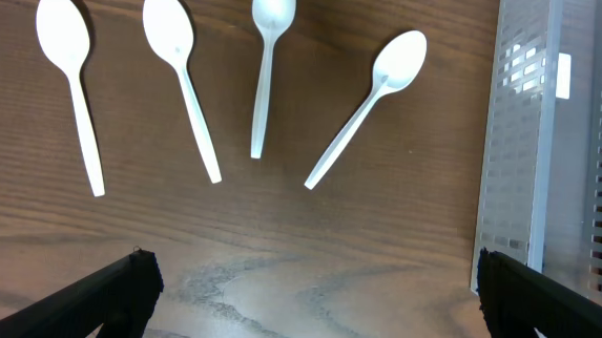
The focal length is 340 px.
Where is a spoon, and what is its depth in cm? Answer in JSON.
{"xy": [399, 61], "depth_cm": 30.4}
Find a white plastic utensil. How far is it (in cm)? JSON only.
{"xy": [63, 35], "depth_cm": 27.9}
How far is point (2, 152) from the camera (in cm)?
27.1
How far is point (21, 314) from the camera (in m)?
0.060
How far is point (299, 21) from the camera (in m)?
0.309
